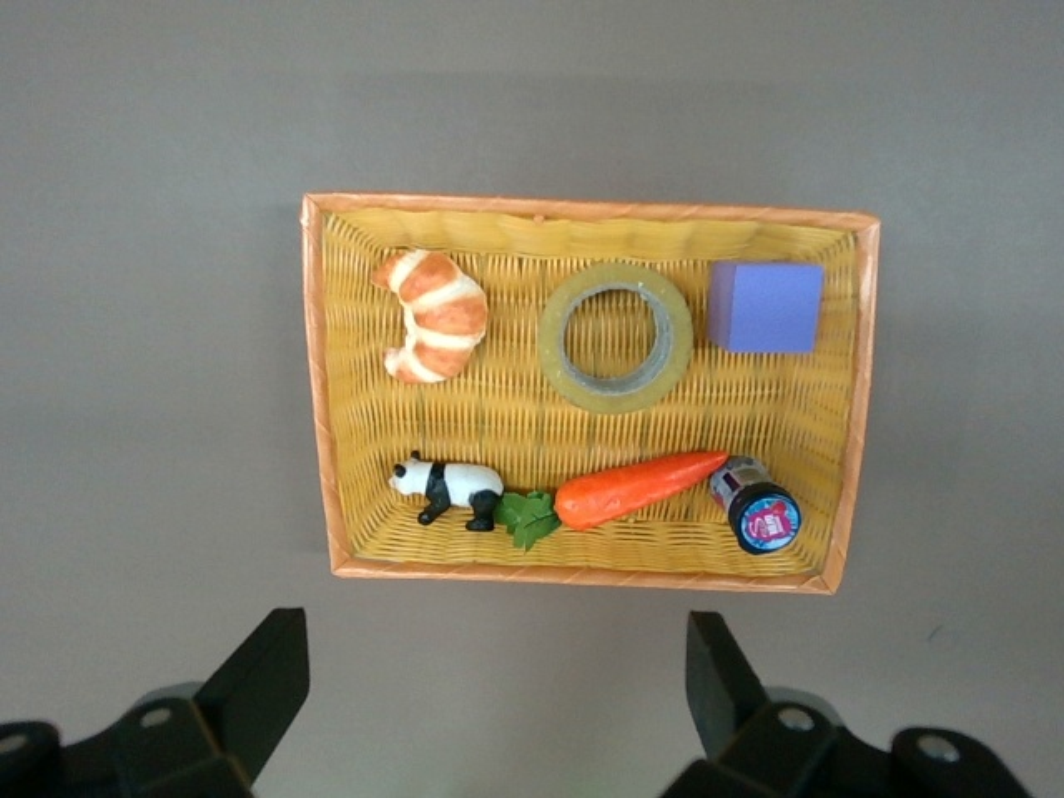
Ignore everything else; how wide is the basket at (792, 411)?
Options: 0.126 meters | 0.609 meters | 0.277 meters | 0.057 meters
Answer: 0.277 meters
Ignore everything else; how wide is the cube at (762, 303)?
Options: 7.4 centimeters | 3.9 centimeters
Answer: 7.4 centimeters
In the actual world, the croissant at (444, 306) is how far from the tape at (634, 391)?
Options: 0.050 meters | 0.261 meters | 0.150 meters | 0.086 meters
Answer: 0.150 meters
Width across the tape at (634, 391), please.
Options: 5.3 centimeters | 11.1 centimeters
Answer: 11.1 centimeters
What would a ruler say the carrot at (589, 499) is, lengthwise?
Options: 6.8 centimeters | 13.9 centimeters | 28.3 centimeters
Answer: 13.9 centimeters
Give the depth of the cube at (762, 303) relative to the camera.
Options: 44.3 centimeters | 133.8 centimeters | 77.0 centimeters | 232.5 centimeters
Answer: 44.3 centimeters
